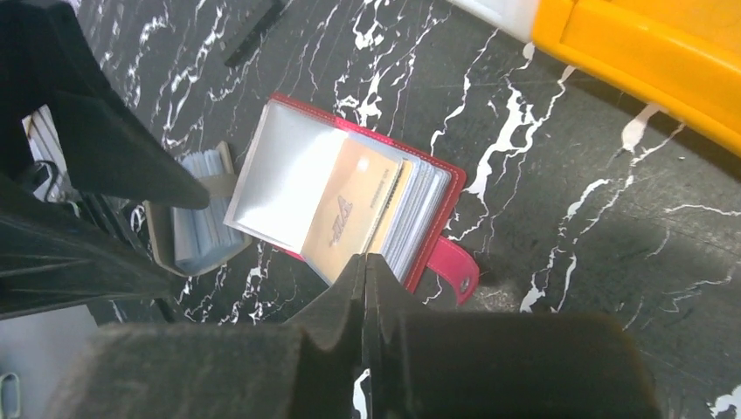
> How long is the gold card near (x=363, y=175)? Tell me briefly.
The object referred to as the gold card near (x=363, y=175) is roughly 0.09 meters long.
